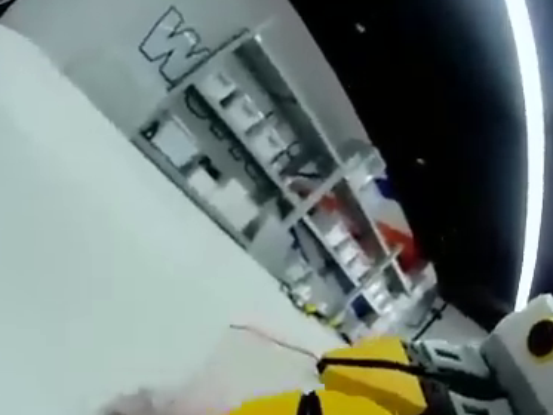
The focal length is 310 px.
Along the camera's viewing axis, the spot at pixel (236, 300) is 56 centimeters out.
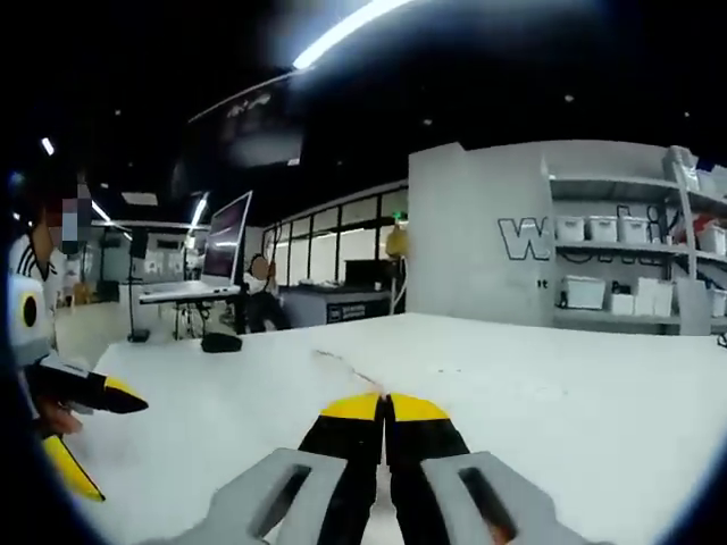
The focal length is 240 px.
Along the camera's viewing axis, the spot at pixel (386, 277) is 278 centimeters out.
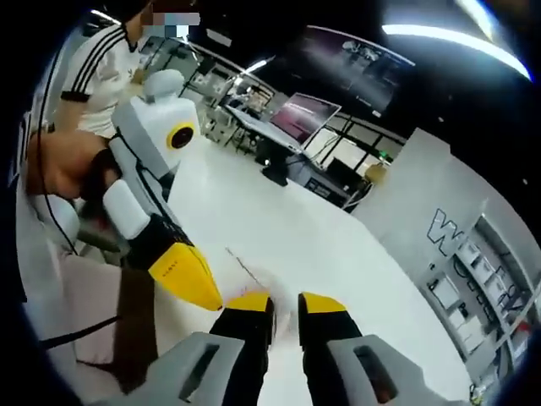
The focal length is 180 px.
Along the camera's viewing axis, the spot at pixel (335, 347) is 5 centimeters out.
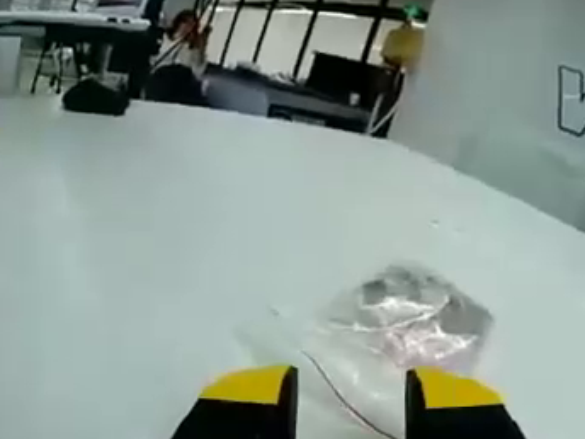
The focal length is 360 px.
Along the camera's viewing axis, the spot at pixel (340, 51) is 373 centimeters out.
